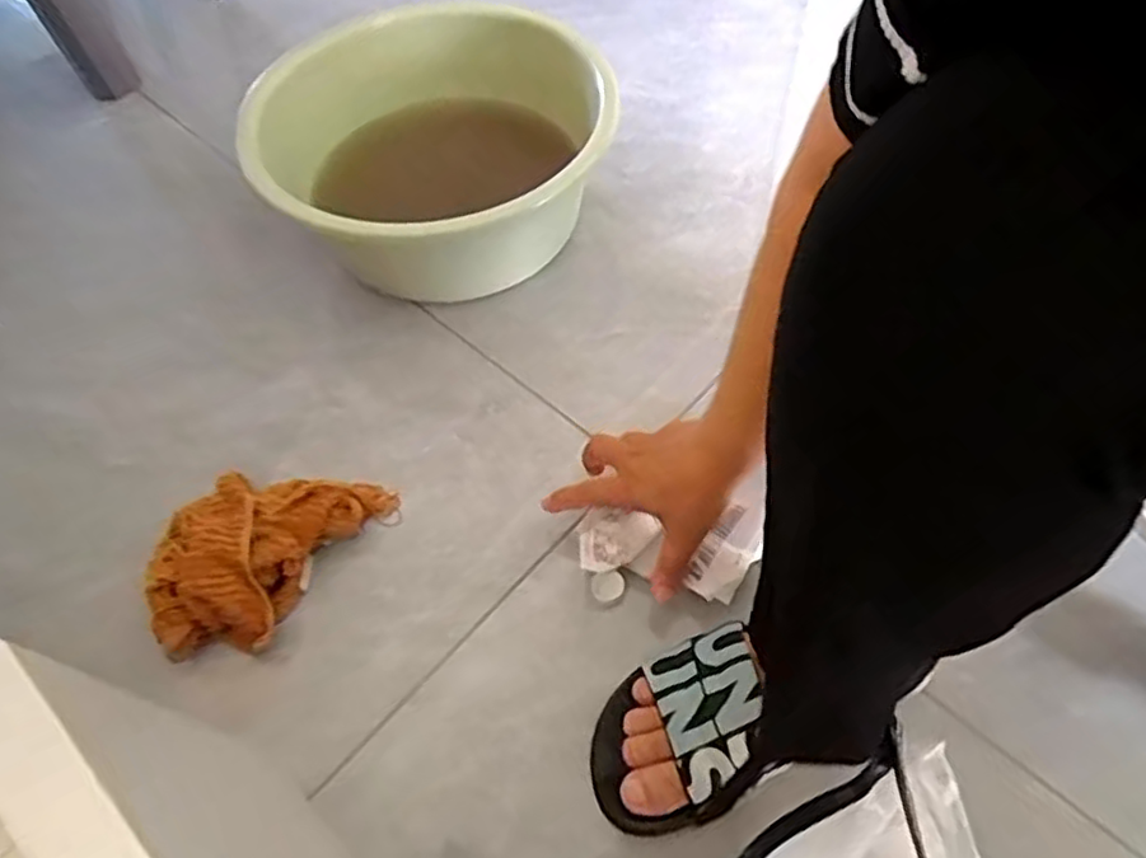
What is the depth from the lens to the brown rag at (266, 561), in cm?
61.0
